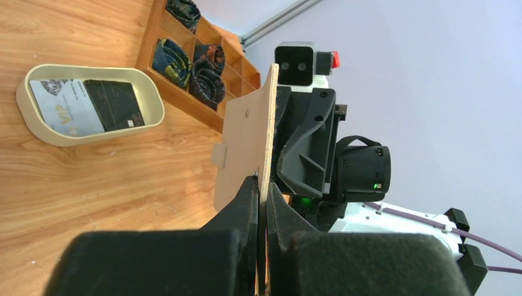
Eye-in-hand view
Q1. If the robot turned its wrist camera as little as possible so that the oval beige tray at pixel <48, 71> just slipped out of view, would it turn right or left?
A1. Right

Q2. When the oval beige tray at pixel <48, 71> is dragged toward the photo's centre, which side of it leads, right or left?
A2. Right

